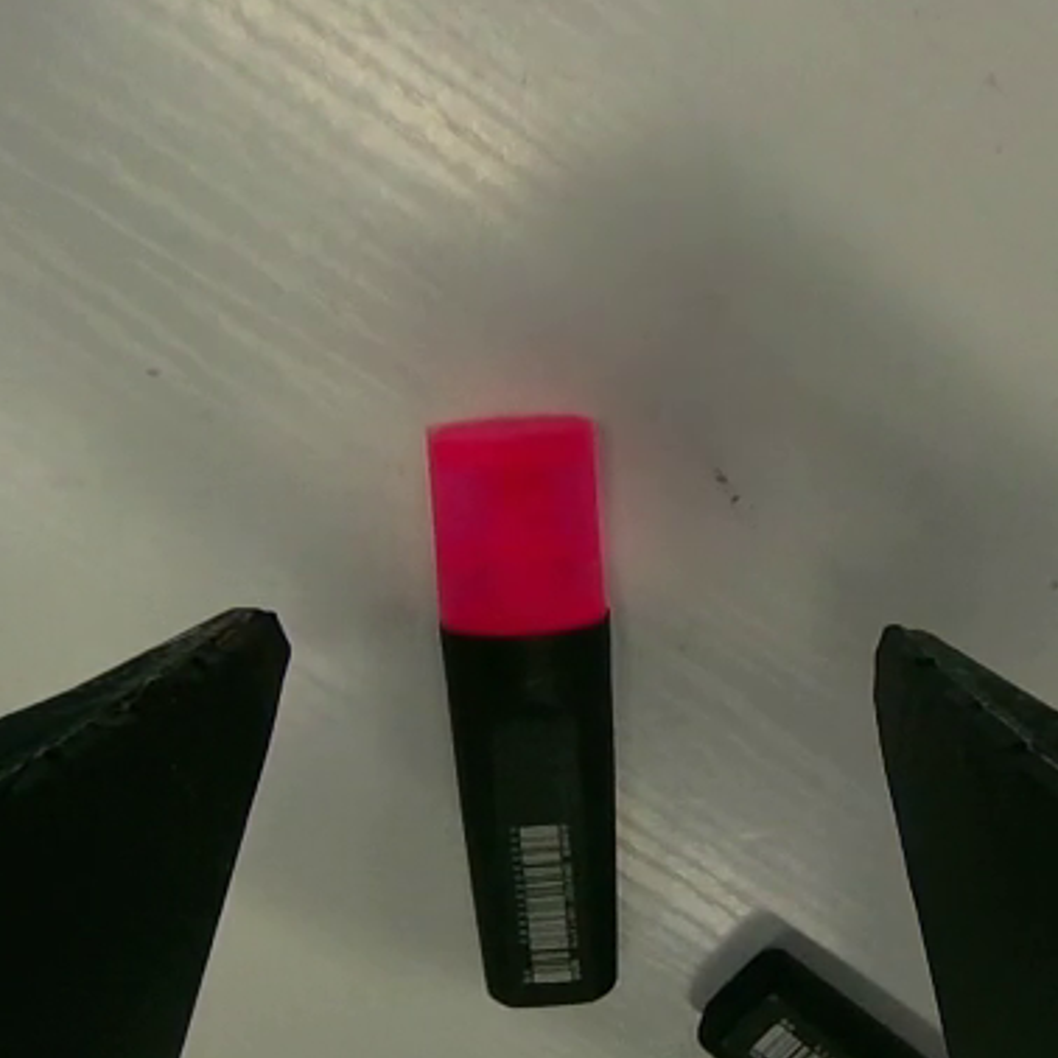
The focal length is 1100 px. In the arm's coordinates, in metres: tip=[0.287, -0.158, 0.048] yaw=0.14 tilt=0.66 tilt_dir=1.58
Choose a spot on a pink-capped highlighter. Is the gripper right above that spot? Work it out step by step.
Pink-capped highlighter: at (513, 482)
Going straight down, the gripper lands at: (562, 597)
Error right in the image ≈ -0.008 m
Error up in the image ≈ 0.018 m
Image right, in the arm's axes = (cos(yaw), sin(yaw)) = (cos(0.14), sin(0.14)) = (0.990, 0.140)
Image up, in the arm's axes = (-sin(yaw), cos(yaw)) = (-0.140, 0.990)
Move = error right × image right + error up × image up = -0.008 × (0.990, 0.140) + 0.018 × (-0.140, 0.990) = (-0.010, 0.017) m
Target = tip + move = (0.287, -0.158) + (-0.010, 0.017) = (0.277, -0.141) m
Length of the move = √((-0.010)² + 0.017²) = 0.01972 m
Lined up (within 0.02 m)? 0.01972 < 0.02, so yes
